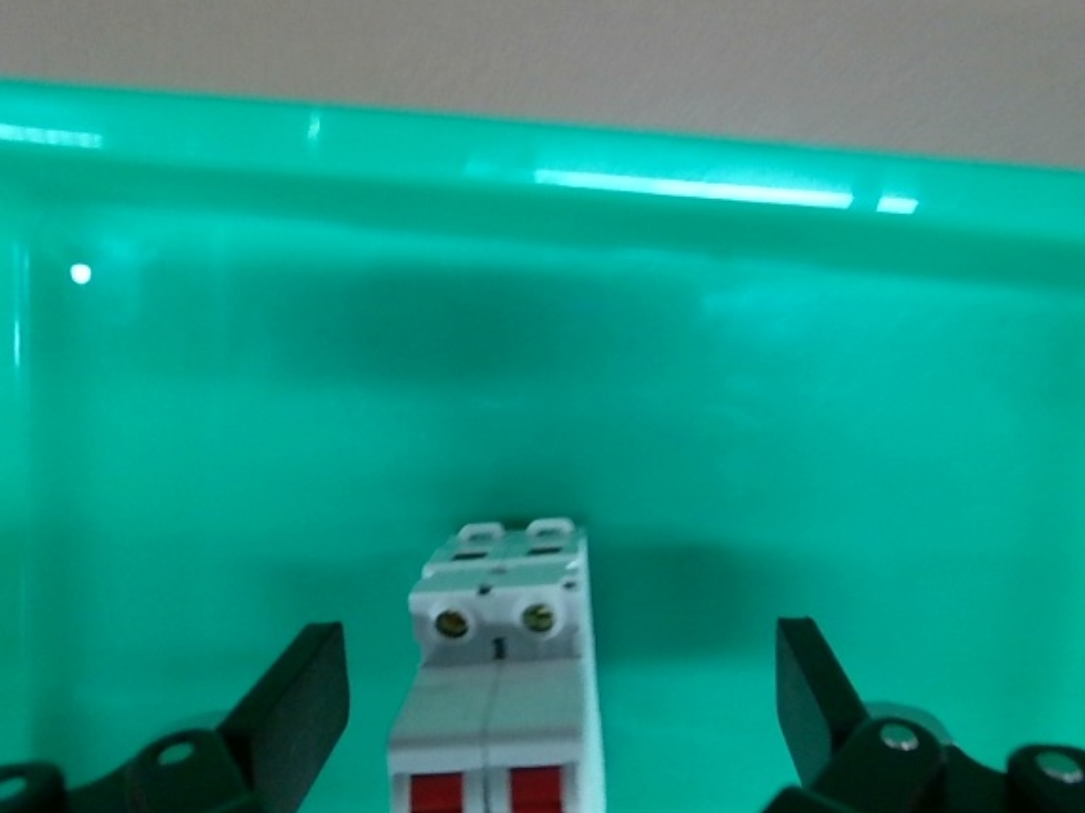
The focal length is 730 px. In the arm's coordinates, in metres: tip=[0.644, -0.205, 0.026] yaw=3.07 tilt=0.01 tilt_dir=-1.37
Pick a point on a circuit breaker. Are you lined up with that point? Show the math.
Circuit breaker: at (496, 670)
Where the gripper would land: (561, 634)
Gap right in the picture: about -0.012 m
Gap up in the picture: about 0.000 m
Picture right, in the arm's axes = (cos(yaw), sin(yaw)) = (cos(3.07), sin(3.07)) = (-0.997, 0.072)
Picture up, in the arm's axes = (-sin(yaw), cos(yaw)) = (-0.072, -0.997)
Move = gap right * picture right + gap up * picture up = -0.012 * (-0.997, 0.072) + 0.000 * (-0.072, -0.997) = (0.012, -0.001) m
New position = tip + move = (0.644, -0.205) + (0.012, -0.001) = (0.656, -0.206) m
Distance to move = sqrt(0.012^2 + (-0.001)^2) = 0.012 m
Lined up (within 0.02 m)? 0.012 < 0.02, so yes
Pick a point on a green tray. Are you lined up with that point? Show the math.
Green tray: at (946, 403)
Where the gripper would land: (561, 634)
Gap right in the picture: about 0.099 m
Gap up in the picture: about 0.046 m
Picture right, in the arm's axes = (cos(yaw), sin(yaw)) = (cos(3.07), sin(3.07)) = (-0.997, 0.072)
Picture up, in the arm's axes = (-sin(yaw), cos(yaw)) = (-0.072, -0.997)
Move = gap right * picture right + gap up * picture up = 0.099 * (-0.997, 0.072) + 0.046 * (-0.072, -0.997) = (-0.102, -0.039) m
New position = tip + move = (0.644, -0.205) + (-0.102, -0.039) = (0.542, -0.244) m
Distance to move = sqrt((-0.102)^2 + (-0.039)^2) = 0.109 m
Lined up (within 0.02 m)? 0.109 >= 0.02, so no
